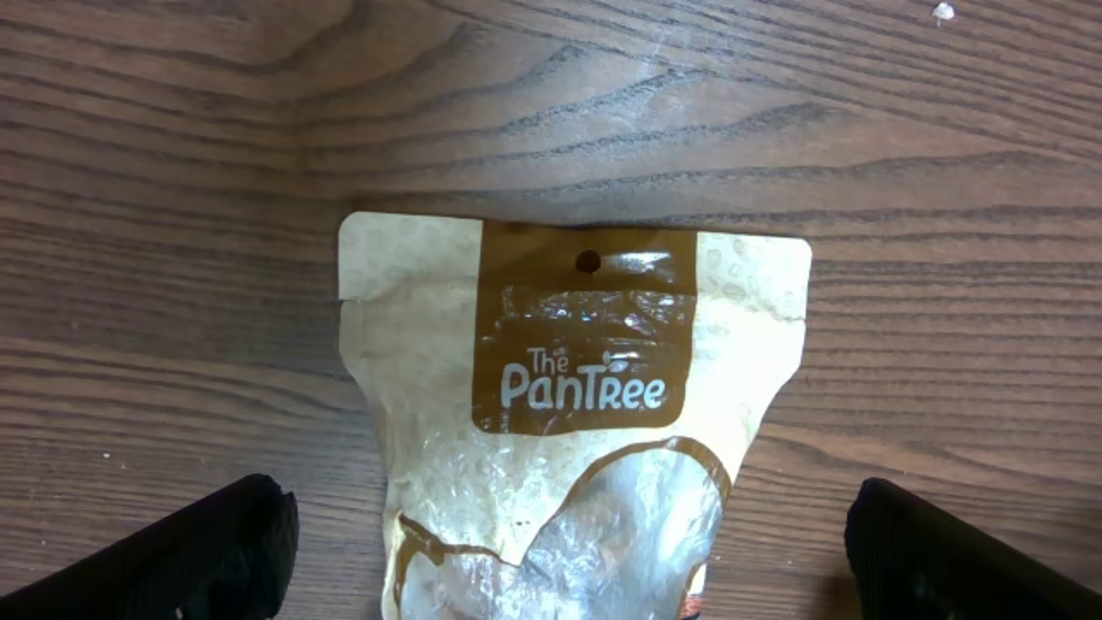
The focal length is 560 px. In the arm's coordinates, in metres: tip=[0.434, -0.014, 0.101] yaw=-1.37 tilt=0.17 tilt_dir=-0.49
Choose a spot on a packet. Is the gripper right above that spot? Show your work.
Packet: pixel (572, 359)
Going straight down, the gripper lands at: (522, 337)
Gap right in the picture ≈ 0.015 m
Gap up in the picture ≈ -0.007 m
Picture right, in the arm's axes = (cos(yaw), sin(yaw)) = (cos(-1.37), sin(-1.37)) = (0.199, -0.980)
Picture up, in the arm's axes = (-sin(yaw), cos(yaw)) = (0.980, 0.199)
Move = gap right · picture right + gap up · picture up = 0.015 · (0.199, -0.980) + (-0.007) · (0.980, 0.199) = (-0.004, -0.016) m
New position = tip + move = (0.434, -0.014) + (-0.004, -0.016) = (0.430, -0.030) m
Length of the move = √((-0.004)² + (-0.016)²) = 0.016 m
Lined up (within 0.02 m)? 0.016 < 0.02, so yes
